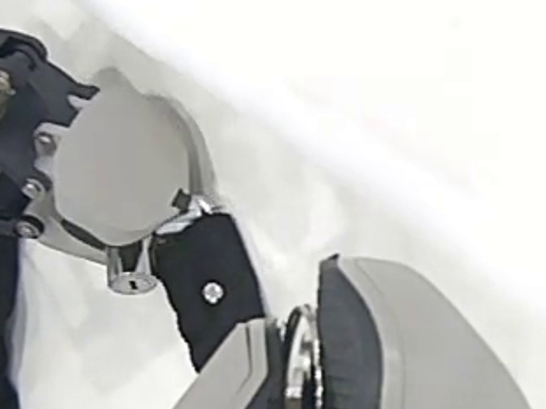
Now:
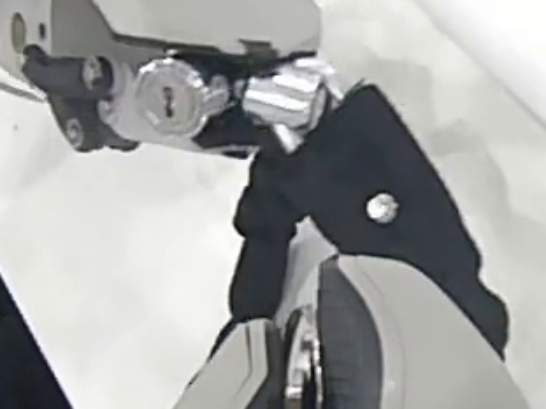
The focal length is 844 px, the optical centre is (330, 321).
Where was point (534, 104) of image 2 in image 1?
[153, 49]
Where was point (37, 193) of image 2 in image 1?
out of view
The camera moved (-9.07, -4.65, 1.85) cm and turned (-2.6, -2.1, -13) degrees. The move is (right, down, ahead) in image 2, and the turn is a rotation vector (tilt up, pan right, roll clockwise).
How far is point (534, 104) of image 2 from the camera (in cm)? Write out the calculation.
Same point in image 1: (153, 49)
Lens distortion: small
Corrected for the turn = (153, 49) rotated by (2.6, 2.1, 13) degrees = (253, -22)
Parallax in x = 253 - 534 = -281 px
Pixels from centre = 253 - 330 = -77 px
Depth = (focal length * move right - pixels from centre * move ahead) / parallax = (844 * (-9.07) - (-77) * 1.85) / (-281) = (-7655.08 - (-142.45)) / (-281) = -7512.63 / (-281) = 26.7 cm
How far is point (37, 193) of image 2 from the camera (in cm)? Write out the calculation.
Same point in image 1: out of view, so can't triangulate
Estimated depth: about 48.5 cm
